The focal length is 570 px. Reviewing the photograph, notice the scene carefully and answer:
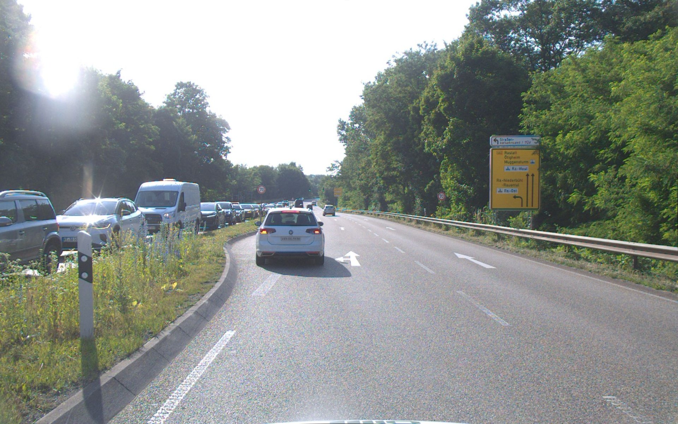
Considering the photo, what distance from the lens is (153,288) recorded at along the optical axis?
868 centimetres

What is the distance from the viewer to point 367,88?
59148 millimetres

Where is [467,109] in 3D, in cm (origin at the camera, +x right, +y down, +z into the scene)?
(850, -656, 3942)

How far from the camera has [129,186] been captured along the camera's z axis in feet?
229

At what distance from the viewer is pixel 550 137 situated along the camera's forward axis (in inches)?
1182

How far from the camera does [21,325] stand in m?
5.59

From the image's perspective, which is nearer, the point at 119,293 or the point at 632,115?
the point at 119,293

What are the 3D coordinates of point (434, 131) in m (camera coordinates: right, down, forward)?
(7.09, -5.78, 44.76)

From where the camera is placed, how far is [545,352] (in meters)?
6.17

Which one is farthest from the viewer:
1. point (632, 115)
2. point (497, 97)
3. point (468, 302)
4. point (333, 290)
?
point (497, 97)

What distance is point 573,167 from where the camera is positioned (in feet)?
88.9

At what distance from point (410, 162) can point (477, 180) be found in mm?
16039

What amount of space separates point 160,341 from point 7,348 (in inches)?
52.7

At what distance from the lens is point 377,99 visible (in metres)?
58.8

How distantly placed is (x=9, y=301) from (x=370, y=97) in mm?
54840

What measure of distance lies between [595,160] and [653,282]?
15312 millimetres

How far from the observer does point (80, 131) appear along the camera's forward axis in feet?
138

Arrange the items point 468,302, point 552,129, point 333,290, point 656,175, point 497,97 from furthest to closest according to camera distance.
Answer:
1. point 497,97
2. point 552,129
3. point 656,175
4. point 333,290
5. point 468,302

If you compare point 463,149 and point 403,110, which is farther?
point 403,110

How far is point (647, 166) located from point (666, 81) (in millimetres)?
4139

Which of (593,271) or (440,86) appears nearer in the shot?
(593,271)

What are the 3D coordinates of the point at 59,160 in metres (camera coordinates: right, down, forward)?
(-21.29, -3.43, 42.51)

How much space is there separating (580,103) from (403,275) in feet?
65.6
